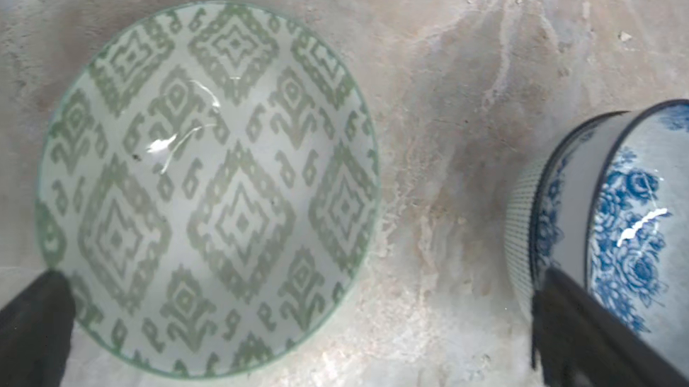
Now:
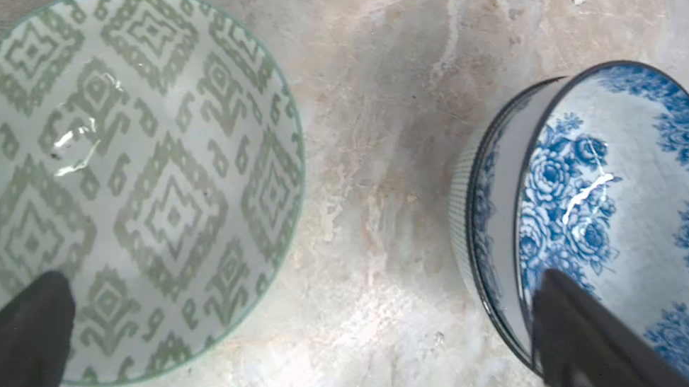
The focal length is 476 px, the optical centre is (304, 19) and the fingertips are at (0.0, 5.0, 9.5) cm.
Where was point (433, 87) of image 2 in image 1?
[485, 113]
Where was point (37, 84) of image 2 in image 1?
[128, 88]
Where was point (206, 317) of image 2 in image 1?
[284, 320]
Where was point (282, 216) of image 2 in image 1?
[357, 228]
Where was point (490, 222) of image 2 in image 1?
[556, 247]
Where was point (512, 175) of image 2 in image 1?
[582, 204]
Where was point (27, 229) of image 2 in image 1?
[112, 225]
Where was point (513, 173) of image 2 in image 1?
[583, 202]
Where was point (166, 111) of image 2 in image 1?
[237, 121]
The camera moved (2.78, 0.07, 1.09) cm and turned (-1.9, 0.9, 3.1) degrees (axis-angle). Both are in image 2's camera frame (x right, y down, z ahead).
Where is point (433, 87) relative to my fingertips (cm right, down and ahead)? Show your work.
In image 1: (485, 113)
Lens distortion: small
With the camera's turn undone = (485, 113) rotated by (1.9, -0.9, -3.1) degrees = (480, 87)
Parallax in x = 480 - 433 = 47 px
Pixels from centre = 480 - 304 = 176 px
Depth = (focal length * move right - pixels from centre * move ahead) / parallax = (476 * 2.78 - 176 * 1.09) / 47 = (1323.28 - 191.84) / 47 = 1131.44 / 47 = 24.1 cm
Right of the camera ~ 6.5 cm
Down from the camera ~ 3.2 cm
From the fingertips = (right, down, depth) - fingertips = (6.5, 3.2, 24.1) - (0.0, 5.0, 9.5) = (6.5, -1.8, 14.6) cm
Would closing now pinch that exact spot? no
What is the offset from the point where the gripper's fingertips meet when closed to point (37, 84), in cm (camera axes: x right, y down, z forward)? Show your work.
In image 1: (128, 88)
Lens distortion: small
With the camera's turn undone = (128, 88) rotated by (1.9, -0.9, -3.1) degrees = (124, 82)
Parallax in x = 124 - 37 = 87 px
Pixels from centre = 124 - 304 = -180 px
Depth = (focal length * move right - pixels from centre * move ahead) / parallax = (476 * 2.78 - (-180) * 1.09) / 87 = (1323.28 - (-196.2)) / 87 = 1519.48 / 87 = 17.5 cm
Right of the camera ~ -9.8 cm
Down from the camera ~ 2.2 cm
From the fingertips = (right, down, depth) - fingertips = (-9.8, 2.2, 17.5) - (0.0, 5.0, 9.5) = (-9.8, -2.8, 8.0) cm
Would closing now pinch that exact spot? no
